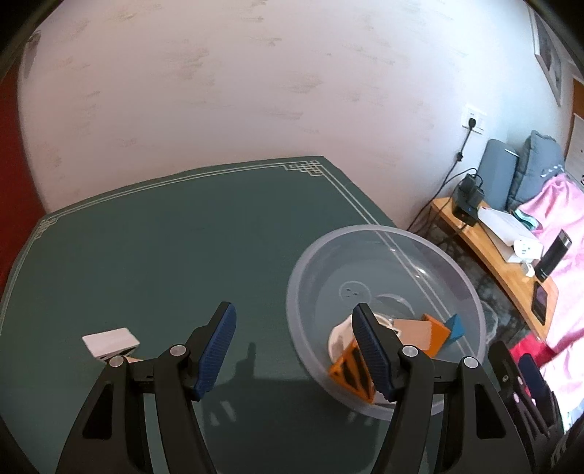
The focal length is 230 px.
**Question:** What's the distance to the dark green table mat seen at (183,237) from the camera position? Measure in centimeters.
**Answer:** 28.4 cm.

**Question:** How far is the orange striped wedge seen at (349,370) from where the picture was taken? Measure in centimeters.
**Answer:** 13.2 cm.

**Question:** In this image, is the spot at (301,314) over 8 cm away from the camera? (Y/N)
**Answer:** Y.

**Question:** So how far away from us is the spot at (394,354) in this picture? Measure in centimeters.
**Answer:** 7.2 cm.

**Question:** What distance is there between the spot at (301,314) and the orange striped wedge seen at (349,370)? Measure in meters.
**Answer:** 0.066 m.

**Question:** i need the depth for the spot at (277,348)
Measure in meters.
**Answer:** 0.189 m.

